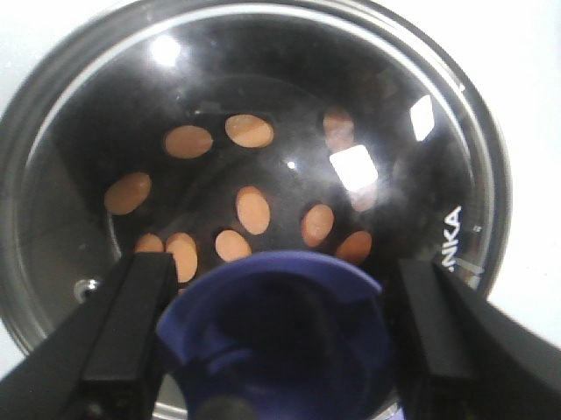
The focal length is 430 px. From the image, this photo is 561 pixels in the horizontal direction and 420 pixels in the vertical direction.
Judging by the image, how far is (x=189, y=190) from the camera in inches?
8.88

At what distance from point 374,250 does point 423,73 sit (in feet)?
0.305

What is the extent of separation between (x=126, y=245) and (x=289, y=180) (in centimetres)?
9.1

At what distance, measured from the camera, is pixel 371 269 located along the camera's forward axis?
23.0 cm

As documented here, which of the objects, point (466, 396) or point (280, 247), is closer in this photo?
point (466, 396)

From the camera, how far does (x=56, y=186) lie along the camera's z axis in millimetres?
180

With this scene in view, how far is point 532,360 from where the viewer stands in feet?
0.238

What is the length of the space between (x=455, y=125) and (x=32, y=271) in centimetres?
18.7

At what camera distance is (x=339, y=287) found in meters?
0.101

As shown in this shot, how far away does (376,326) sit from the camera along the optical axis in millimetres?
101

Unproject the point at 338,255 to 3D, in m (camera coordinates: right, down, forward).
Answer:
(0.032, 0.035, 0.236)

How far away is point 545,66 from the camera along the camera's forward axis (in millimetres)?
254

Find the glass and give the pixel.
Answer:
(420,115)

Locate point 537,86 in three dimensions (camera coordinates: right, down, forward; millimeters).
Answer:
(150, -62, 256)

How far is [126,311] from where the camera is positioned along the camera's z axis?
0.088 m

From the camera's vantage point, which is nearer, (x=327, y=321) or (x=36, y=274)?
(x=327, y=321)

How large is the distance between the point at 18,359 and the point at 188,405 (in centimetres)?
18.7

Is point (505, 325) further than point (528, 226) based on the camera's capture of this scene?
No
